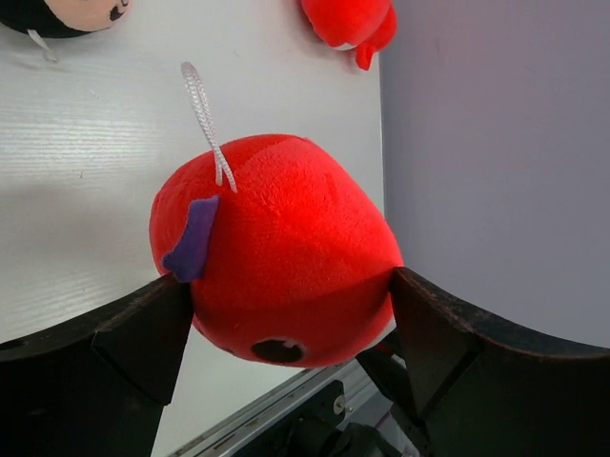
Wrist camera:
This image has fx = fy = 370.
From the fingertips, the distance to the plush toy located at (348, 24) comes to thirty-eight centimetres.
